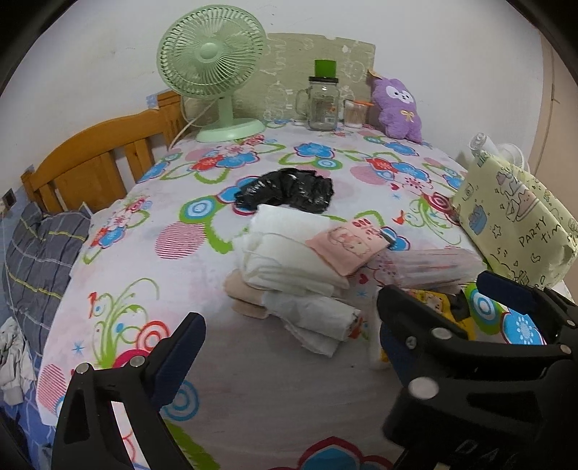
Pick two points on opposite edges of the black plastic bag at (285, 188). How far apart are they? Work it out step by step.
Real size ≈ 9.5 cm
Edge pixels: (241, 187), (333, 191)
Size in pixels = √((333 − 241)² + (191 − 187)²) = 92 px
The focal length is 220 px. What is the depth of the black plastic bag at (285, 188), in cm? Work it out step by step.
Distance = focal length × real size / size in pixels = 220 × 9.5 / 92 = 22.7 cm
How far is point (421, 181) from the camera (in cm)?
30.1
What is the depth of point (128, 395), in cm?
4.4
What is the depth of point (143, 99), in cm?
43.1
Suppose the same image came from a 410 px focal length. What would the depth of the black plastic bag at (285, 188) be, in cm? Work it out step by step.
Distance = focal length × real size / size in pixels = 410 × 9.5 / 92 = 42.3 cm
